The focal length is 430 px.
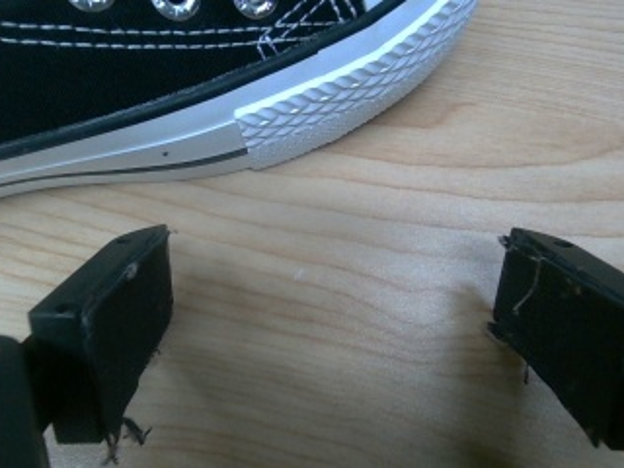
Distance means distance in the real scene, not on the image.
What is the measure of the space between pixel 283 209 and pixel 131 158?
4.1 centimetres

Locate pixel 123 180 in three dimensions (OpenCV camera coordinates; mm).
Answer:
(-51, -15, 113)

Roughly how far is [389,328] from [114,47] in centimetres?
8.7

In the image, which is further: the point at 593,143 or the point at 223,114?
the point at 593,143

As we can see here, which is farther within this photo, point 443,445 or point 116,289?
point 443,445

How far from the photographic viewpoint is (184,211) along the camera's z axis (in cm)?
11.5

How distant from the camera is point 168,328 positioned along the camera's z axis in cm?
10.0

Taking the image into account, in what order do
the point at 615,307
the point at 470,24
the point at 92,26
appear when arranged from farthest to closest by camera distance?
the point at 470,24 > the point at 92,26 > the point at 615,307

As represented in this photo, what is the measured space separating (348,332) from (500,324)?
0.113 feet

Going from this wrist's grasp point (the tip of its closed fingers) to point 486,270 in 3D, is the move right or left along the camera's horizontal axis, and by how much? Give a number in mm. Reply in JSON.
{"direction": "right", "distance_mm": 42}

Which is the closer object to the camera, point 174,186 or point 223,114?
point 223,114

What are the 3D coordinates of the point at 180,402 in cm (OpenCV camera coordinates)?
(-2.9, 3.8, 9.3)

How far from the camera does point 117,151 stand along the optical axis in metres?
0.096

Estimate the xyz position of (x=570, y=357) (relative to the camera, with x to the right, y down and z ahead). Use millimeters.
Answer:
(43, 21, 72)

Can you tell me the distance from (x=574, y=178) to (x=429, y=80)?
53 millimetres

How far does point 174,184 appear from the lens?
11.9cm

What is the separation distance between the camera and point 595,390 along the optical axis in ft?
0.222

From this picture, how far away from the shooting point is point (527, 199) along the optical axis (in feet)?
0.401

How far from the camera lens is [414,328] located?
10.3 cm

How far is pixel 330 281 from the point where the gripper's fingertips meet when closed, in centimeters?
0.8

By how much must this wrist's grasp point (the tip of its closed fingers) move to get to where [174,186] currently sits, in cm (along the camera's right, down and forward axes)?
(-4.2, -2.0, 0.6)

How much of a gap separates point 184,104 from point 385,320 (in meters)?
0.068

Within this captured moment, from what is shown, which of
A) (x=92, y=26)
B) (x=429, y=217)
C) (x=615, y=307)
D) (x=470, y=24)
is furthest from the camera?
(x=470, y=24)

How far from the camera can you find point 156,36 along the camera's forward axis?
8.7cm

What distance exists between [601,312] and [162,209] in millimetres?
100

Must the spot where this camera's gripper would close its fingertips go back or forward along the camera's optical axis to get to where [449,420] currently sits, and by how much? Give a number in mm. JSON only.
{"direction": "back", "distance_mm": 19}

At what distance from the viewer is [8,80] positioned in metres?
0.084
